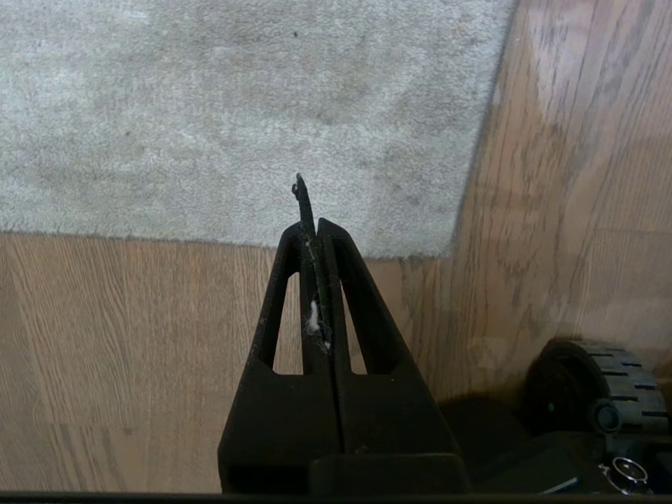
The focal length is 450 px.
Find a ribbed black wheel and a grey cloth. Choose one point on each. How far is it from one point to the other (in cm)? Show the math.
Ribbed black wheel: pixel (584, 372), depth ≈ 45.6 cm
Grey cloth: pixel (105, 117), depth ≈ 42.9 cm
Gap across the image ≈ 53.8 cm
Depth gap = 45.6 − 42.9 = 2.7 cm
Straight-line distance = √(gap across the image² + depth gap²) = √(53.8² + 2.7²) = 53.9 cm
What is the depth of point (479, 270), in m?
0.497
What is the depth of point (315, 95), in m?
0.414
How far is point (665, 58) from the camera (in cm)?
40.2
